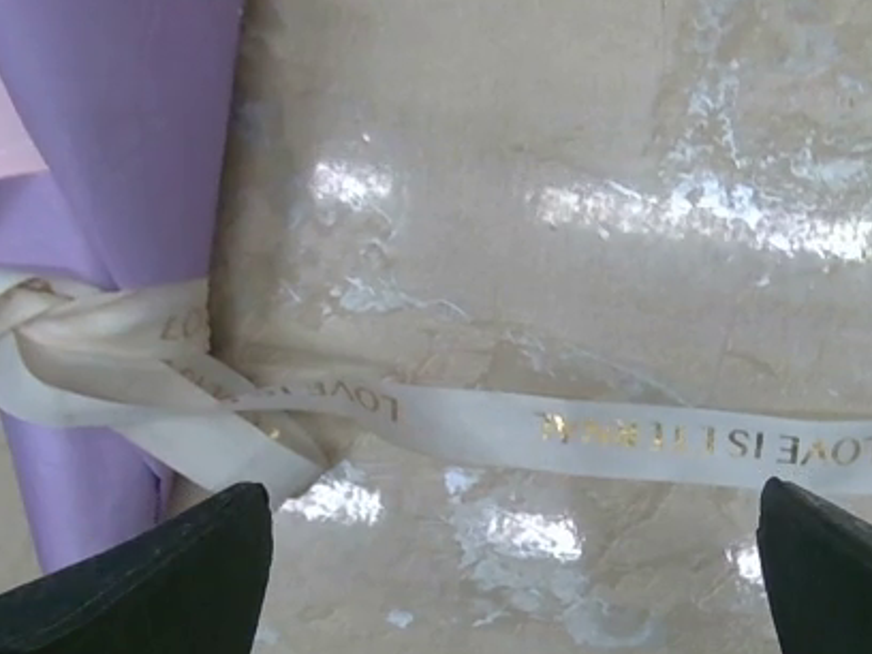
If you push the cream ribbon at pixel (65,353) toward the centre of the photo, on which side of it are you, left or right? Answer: left
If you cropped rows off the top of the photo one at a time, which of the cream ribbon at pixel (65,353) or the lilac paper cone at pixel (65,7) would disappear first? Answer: the lilac paper cone
